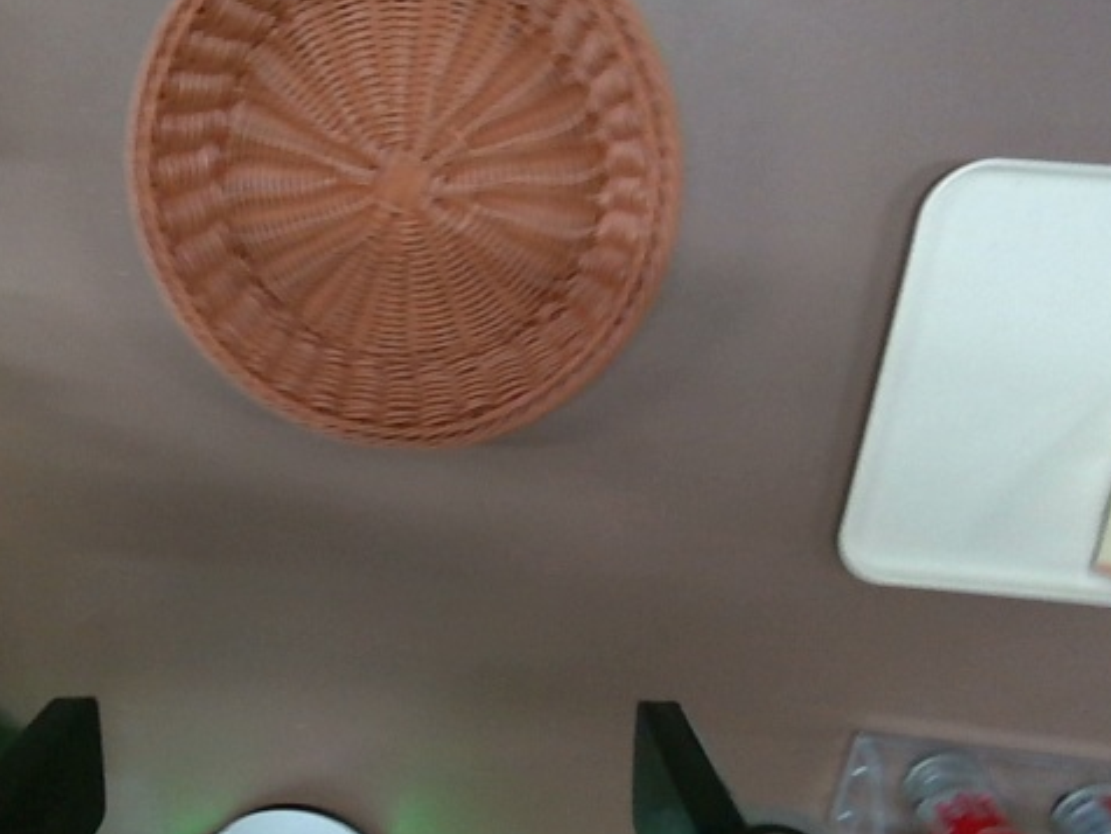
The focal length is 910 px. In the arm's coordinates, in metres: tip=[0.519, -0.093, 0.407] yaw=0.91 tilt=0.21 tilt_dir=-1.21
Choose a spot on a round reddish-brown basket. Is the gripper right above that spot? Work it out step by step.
Round reddish-brown basket: at (407, 141)
Where the gripper would land: (491, 283)
Offset right in the image ≈ -0.048 m
Offset up in the image ≈ 0.082 m
Image right, in the arm's axes = (cos(yaw), sin(yaw)) = (cos(0.91), sin(0.91)) = (0.614, 0.790)
Image up, in the arm's axes = (-sin(yaw), cos(yaw)) = (-0.790, 0.614)
Move = offset right × image right + offset up × image up = -0.048 × (0.614, 0.790) + 0.082 × (-0.790, 0.614) = (-0.094, 0.012) m
Goal = tip + move = (0.519, -0.093) + (-0.094, 0.012) = (0.425, -0.081) m
Distance to move = √((-0.094)² + 0.012²) = 0.095 m
Lined up (within 0.02 m)? 0.095 ≥ 0.02, so no
